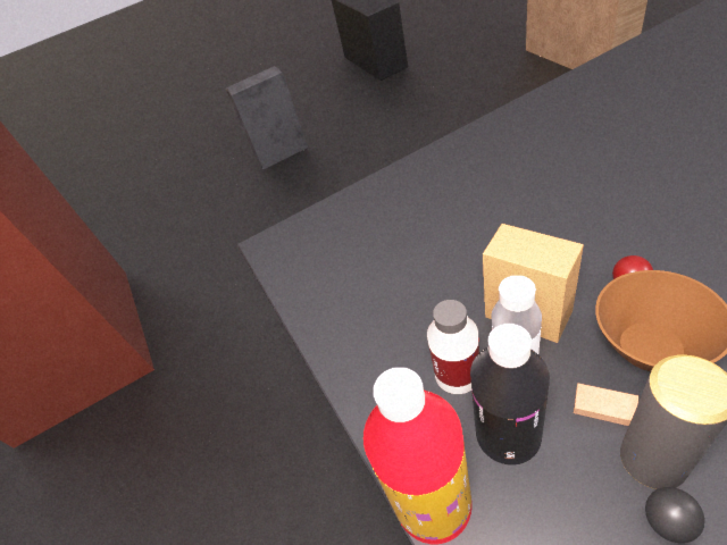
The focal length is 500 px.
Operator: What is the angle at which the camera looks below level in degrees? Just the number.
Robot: 46
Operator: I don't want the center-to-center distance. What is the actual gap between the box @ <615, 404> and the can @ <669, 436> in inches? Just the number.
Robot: 0.2
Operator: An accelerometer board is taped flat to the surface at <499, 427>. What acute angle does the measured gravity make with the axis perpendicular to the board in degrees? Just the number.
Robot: 90
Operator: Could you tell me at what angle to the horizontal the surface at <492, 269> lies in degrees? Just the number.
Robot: 90
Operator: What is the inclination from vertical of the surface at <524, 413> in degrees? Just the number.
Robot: 1
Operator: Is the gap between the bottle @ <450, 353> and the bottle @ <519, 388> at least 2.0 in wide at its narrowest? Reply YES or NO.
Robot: NO
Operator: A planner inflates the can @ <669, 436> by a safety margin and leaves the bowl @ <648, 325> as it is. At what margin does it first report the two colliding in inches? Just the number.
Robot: 1.4
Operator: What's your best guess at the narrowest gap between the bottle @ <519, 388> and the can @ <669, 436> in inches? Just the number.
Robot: 2.6
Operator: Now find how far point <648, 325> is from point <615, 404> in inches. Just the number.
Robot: 4.3
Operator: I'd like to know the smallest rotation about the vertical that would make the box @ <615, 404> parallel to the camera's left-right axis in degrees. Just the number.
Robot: 21
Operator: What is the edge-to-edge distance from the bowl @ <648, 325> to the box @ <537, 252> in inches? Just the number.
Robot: 0.9
